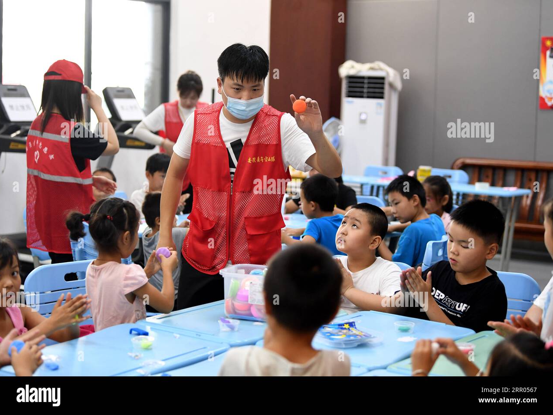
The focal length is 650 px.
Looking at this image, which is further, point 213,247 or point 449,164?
point 449,164

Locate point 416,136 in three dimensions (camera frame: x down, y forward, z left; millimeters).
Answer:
(-901, 8226, -1781)

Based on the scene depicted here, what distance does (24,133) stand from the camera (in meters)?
5.67

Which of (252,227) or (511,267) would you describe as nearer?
(252,227)

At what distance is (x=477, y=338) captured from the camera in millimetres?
2043

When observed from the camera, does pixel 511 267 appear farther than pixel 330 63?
No

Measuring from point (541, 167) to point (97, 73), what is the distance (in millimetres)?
5182

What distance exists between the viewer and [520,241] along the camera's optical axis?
7.64m

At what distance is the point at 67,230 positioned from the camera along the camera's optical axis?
346 cm

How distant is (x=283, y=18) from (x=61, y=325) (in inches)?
280

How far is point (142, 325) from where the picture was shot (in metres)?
2.09

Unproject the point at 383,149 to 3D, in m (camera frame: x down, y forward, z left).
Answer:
(-0.70, 7.86, -1.30)

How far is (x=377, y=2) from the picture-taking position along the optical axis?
833 centimetres

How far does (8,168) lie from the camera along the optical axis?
6.14m

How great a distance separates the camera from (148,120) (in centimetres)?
581

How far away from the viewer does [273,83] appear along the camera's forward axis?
8.52 metres

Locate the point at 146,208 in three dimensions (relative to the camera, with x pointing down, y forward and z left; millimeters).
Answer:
(4, 3600, 724)

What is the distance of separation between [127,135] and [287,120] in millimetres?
4225

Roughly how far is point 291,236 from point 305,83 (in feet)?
15.2

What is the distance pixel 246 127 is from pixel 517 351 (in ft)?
4.64

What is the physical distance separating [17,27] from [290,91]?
3.43m
